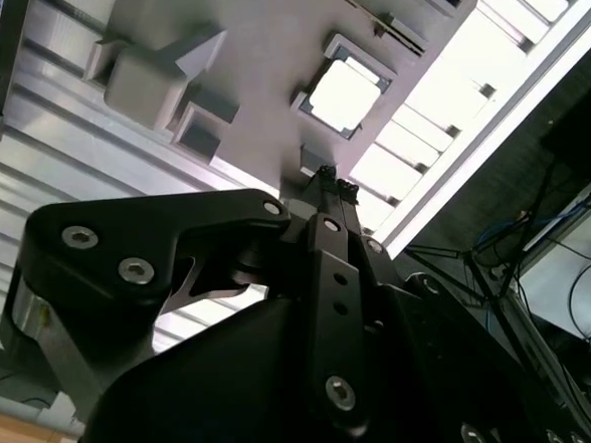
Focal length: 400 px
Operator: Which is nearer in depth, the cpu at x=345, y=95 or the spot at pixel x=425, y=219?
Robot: cpu at x=345, y=95
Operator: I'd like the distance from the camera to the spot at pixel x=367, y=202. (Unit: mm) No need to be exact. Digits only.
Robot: 372
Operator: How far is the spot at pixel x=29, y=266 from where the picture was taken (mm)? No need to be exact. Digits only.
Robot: 72
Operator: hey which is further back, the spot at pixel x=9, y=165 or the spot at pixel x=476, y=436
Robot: spot at pixel x=9, y=165
